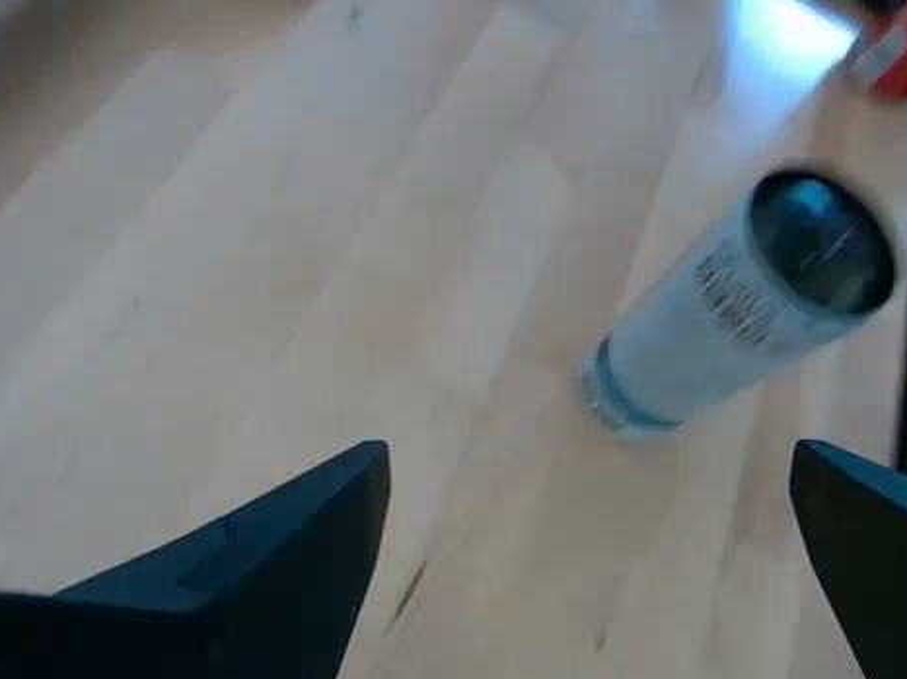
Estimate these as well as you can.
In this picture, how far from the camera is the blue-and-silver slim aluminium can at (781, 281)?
About 18.5 cm.
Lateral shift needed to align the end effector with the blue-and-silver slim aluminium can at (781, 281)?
6.5 cm to the right.
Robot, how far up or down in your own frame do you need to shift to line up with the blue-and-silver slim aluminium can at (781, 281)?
1.3 cm up.
